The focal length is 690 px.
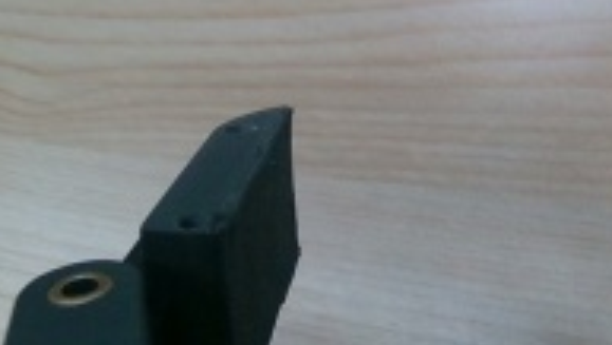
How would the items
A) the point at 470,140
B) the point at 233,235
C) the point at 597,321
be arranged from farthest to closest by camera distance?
the point at 470,140
the point at 597,321
the point at 233,235

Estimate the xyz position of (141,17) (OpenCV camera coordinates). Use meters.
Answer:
(-0.041, -0.039, 0.179)

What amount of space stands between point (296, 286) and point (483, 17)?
0.269ft

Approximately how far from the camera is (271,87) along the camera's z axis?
0.162 metres

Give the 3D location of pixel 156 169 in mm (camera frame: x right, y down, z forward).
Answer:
(-31, -1, 153)

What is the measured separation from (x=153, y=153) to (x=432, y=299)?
2.68 inches

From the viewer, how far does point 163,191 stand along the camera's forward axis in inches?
5.91

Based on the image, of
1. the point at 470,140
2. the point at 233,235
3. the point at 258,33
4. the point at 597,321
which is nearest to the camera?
the point at 233,235

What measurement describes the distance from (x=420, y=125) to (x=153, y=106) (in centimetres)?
6.1

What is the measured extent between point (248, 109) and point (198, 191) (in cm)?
8.1

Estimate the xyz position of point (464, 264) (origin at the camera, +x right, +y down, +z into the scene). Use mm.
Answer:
(31, 18, 133)

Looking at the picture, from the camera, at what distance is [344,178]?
146mm

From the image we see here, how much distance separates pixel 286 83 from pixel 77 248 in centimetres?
5.6

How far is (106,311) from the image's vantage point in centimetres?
6.8

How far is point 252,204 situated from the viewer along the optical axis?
81 mm

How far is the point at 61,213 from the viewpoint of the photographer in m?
0.150

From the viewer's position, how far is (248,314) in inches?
3.15

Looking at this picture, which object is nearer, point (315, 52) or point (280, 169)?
point (280, 169)

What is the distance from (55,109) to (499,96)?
0.332ft

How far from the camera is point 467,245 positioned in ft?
0.442

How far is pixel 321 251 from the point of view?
0.453 ft

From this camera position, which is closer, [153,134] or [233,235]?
[233,235]

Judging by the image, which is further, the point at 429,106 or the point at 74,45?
the point at 74,45
